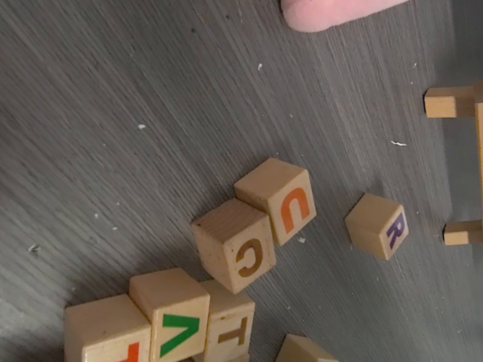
To carry something from the block near <275, 188> over to the wooden easel, which direction in the camera image does the arm travel, right or left?
A) left
B) right
=> B)
Suppose the wooden easel leans over sideways onto the block near <275, 188>. Which side of the wooden easel should be propped, left or right, camera's view?
A) left
B) right
=> A)
Suppose the picture is drawn on a screen starting at its bottom row. Which shows up first, the wooden easel or the block near <275, 188>?
A) the block
B) the wooden easel
=> A)
